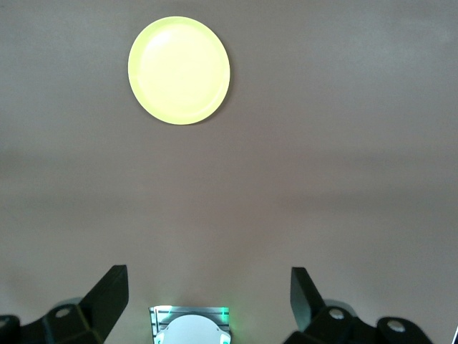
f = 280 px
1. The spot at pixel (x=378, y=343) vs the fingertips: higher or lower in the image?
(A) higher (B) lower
B
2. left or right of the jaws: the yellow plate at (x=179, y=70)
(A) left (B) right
A
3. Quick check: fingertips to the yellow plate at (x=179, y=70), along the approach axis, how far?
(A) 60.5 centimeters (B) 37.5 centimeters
B
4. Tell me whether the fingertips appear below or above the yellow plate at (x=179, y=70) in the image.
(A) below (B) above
A
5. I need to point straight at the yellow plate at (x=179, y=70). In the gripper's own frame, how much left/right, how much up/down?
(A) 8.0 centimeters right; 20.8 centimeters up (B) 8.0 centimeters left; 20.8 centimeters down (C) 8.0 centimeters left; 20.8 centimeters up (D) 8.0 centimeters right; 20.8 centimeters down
C
